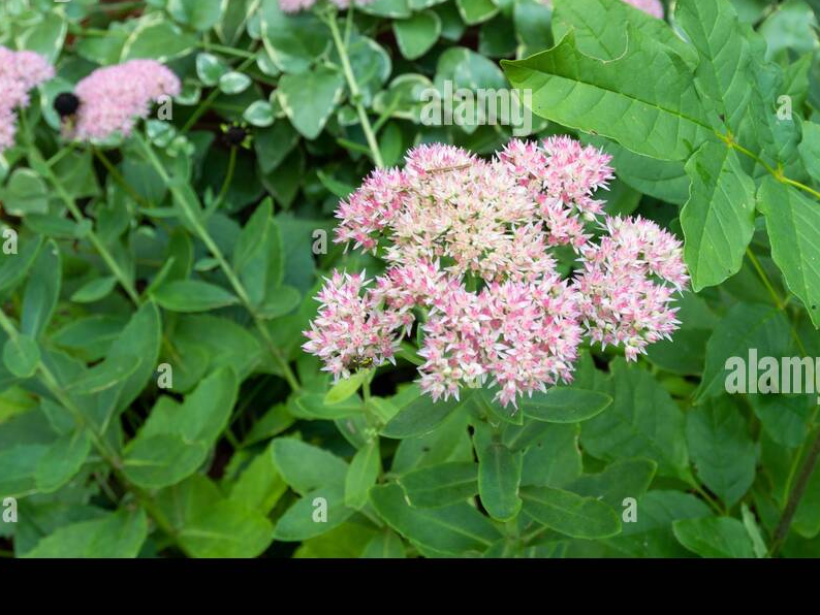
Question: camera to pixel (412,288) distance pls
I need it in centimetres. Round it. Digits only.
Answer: 46

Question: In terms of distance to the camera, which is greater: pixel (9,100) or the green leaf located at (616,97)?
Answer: pixel (9,100)

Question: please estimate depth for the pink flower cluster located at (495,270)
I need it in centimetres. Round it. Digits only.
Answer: 46

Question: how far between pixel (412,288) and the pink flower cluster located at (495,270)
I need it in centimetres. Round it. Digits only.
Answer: 3

